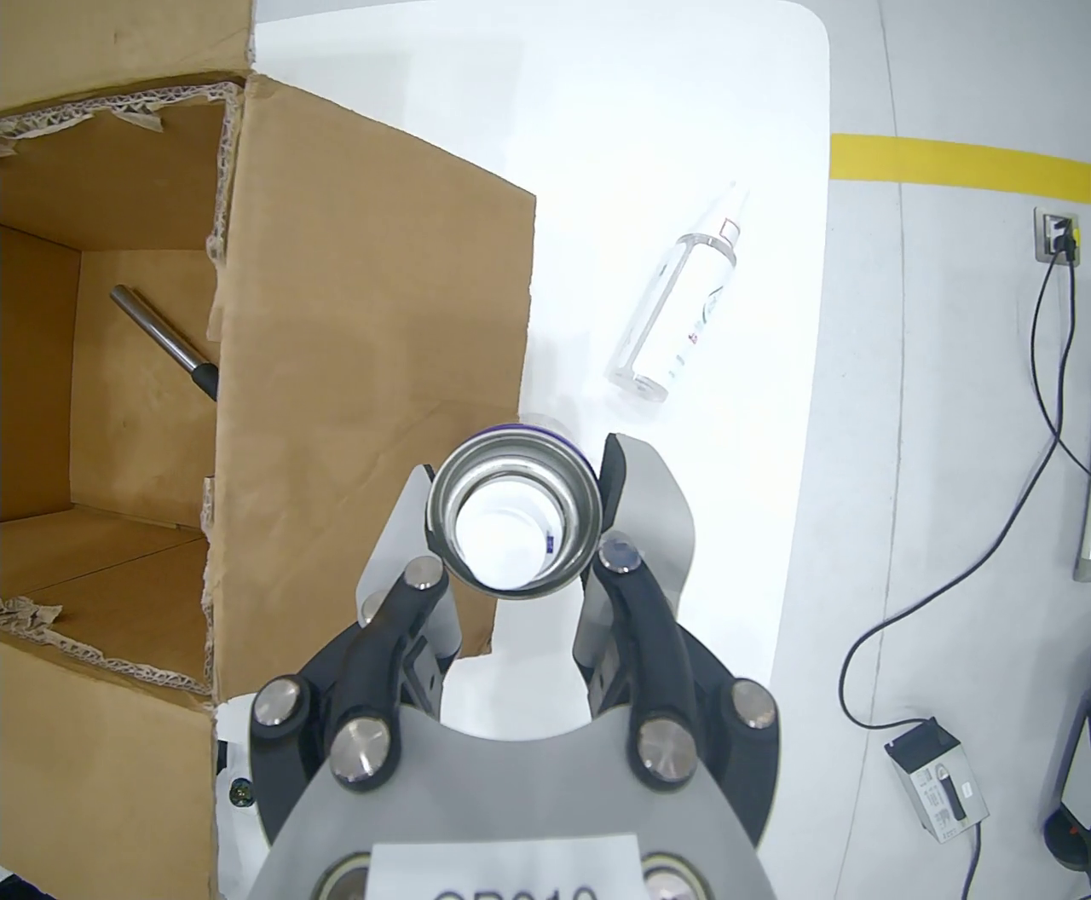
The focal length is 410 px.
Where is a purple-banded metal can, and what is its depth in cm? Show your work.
Position in the image: (478, 480)
Endpoints: (425, 511), (601, 511)
Size in the image = 601 − 425 = 176 px
Real size ≈ 4.2 cm
Depth = focal length × real size / size in the image = 410 × 4.2 / 176 = 9.8 cm
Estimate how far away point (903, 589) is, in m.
0.80
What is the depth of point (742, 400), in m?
0.28
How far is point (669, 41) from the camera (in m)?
0.26
